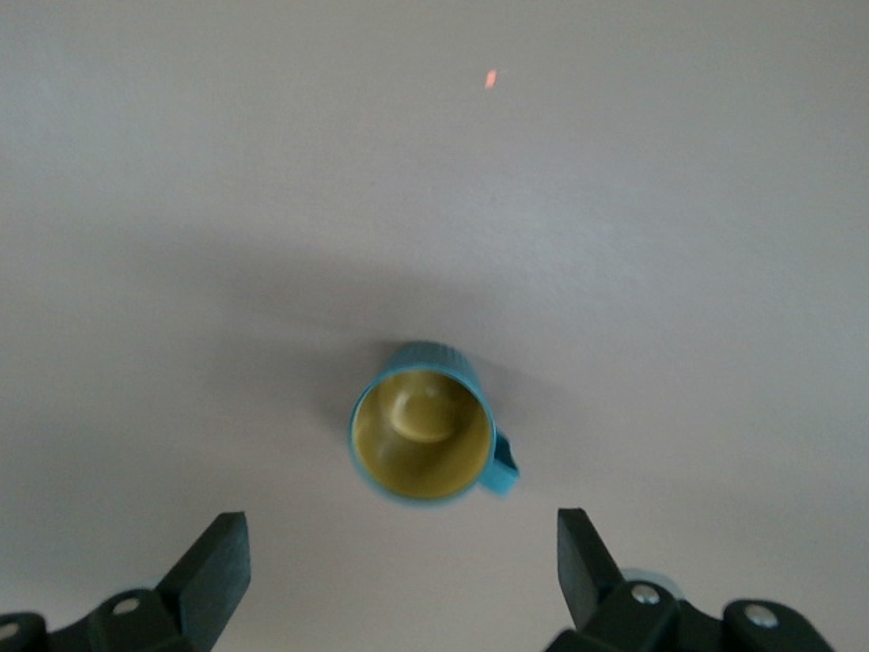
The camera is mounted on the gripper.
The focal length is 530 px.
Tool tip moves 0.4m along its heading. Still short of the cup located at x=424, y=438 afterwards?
No.

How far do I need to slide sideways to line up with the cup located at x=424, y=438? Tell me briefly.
Roughly 0.003m right.

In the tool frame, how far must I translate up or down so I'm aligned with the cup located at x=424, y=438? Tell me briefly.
Shift 0.041m down.

